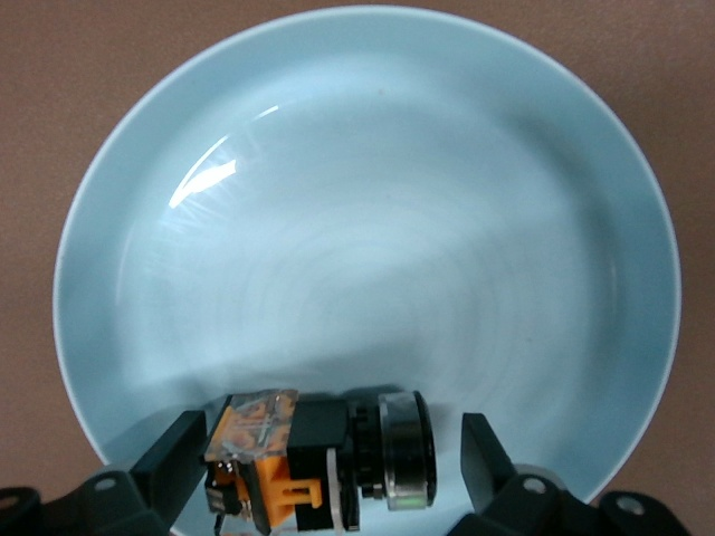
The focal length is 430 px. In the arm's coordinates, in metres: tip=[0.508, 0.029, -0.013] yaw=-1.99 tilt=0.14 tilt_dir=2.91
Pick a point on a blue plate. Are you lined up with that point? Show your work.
Blue plate: pixel (363, 195)
Going straight down, the gripper lands at: (333, 436)
Gap right in the picture ≈ 0.013 m
Gap up in the picture ≈ 0.090 m
Picture right, in the arm's axes = (cos(yaw), sin(yaw)) = (cos(-1.99), sin(-1.99)) = (-0.407, -0.913)
Picture up, in the arm's axes = (-sin(yaw), cos(yaw)) = (0.913, -0.407)
Move = gap right × picture right + gap up × picture up = 0.013 × (-0.407, -0.913) + 0.090 × (0.913, -0.407) = (0.077, -0.048) m
Target = tip + move = (0.508, 0.029) + (0.077, -0.048) = (0.585, -0.019) m
Distance to move = √(0.077² + (-0.048)²) = 0.091 m
Lined up (within 0.02 m)? 0.091 ≥ 0.02, so no
